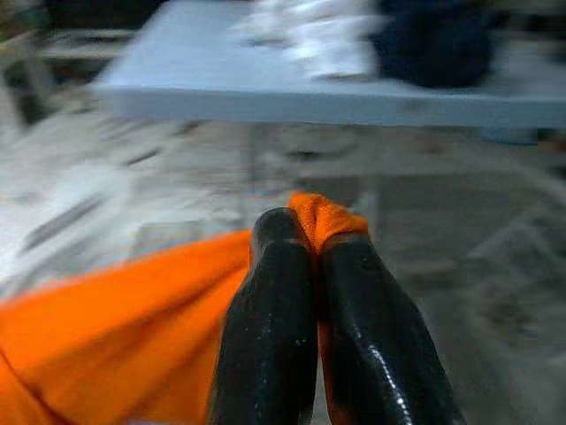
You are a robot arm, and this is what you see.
1. I need the actual distance from the spot at pixel x=319, y=213 to the spot at pixel x=329, y=305, not the on-screen one. Measure in metres.
Around 0.03 m
2. Is the spot at pixel x=408, y=35 more distant from the camera than 0.3 m? Return a boolean.
True
3. How far into the scene is the spot at pixel x=539, y=374, counting from the camera (metres)?
Around 0.89 m
4. how far apart the spot at pixel x=539, y=374 and the spot at pixel x=31, y=233
Measure in metres.
Around 1.53 m
5. Is the spot at pixel x=319, y=213 less than 0.07 m away from where the picture was taken? Return a boolean.
False
